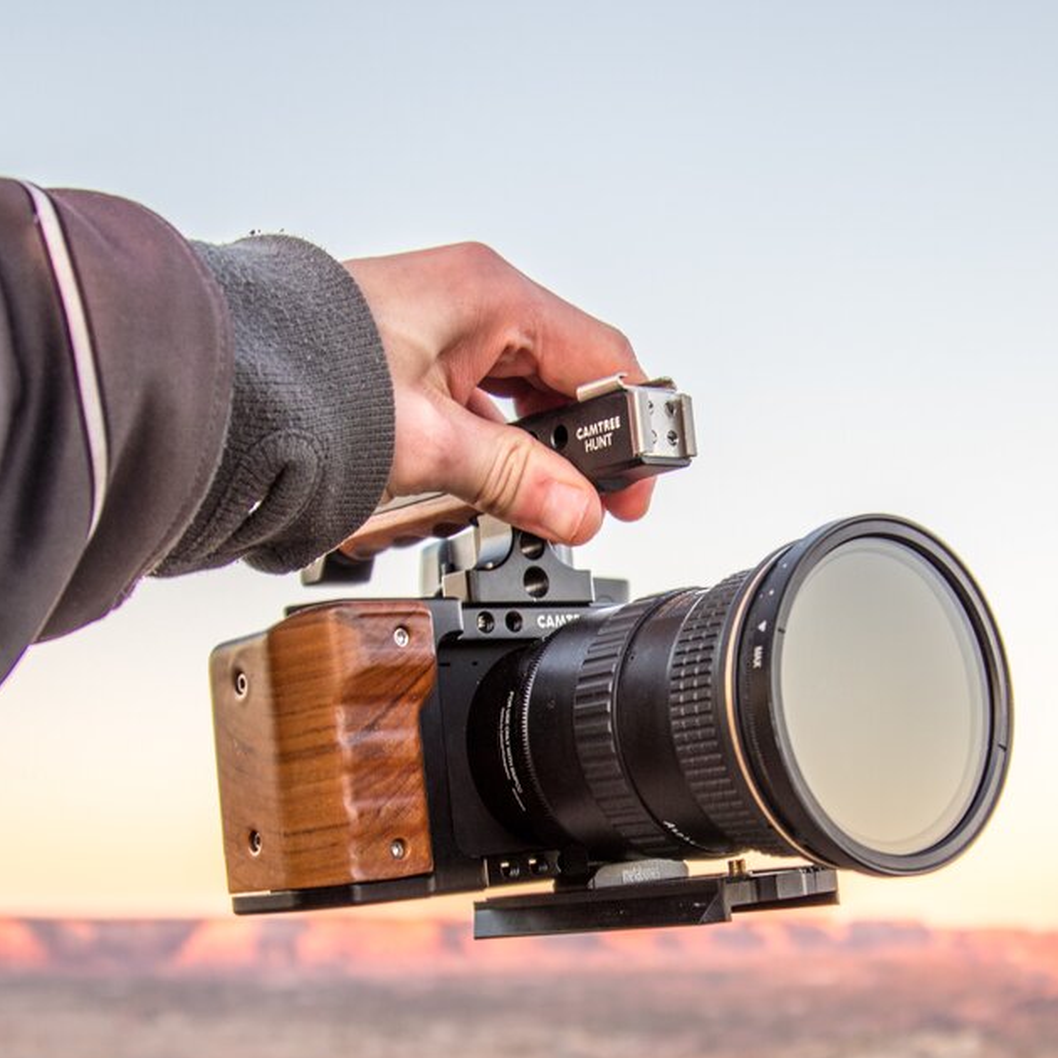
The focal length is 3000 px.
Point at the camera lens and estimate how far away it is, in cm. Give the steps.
Location: (764, 714)
Endpoints: (471, 754), (1006, 677)
Span in pixels = √((1006 − 471)² + (754 − 677)²) = 541 px
Actual span ≈ 14.0 cm
Distance from the camera = focal length × actual span ÷ span in pixels = 3000 × 14.0 ÷ 541 = 77.6 cm
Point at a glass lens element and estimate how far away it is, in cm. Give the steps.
Location: (880, 696)
Endpoints: (860, 538), (909, 852)
Span in pixels = √((909 − 860)² + (852 − 538)²) = 318 px
Actual span ≈ 8.2 cm
Distance from the camera = focal length × actual span ÷ span in pixels = 3000 × 8.2 ÷ 318 = 77.4 cm
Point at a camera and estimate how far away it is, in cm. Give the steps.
Location: (608, 717)
Endpoints: (215, 748), (1008, 687)
Span in pixels = √((1008 − 215)² + (748 − 687)²) = 795 px
Actual span ≈ 20.8 cm
Distance from the camera = focal length × actual span ÷ span in pixels = 3000 × 20.8 ÷ 795 = 78.5 cm
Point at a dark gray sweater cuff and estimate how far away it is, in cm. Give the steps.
Location: (291, 412)
Endpoints: (274, 573), (306, 242)
Span in pixels = √((306 − 274)² + (573 − 242)²) = 333 px
Actual span ≈ 7.4 cm
Distance from the camera = focal length × actual span ÷ span in pixels = 3000 × 7.4 ÷ 333 = 66.7 cm
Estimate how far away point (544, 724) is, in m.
0.82
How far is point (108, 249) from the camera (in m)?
0.58
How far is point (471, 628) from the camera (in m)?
0.85
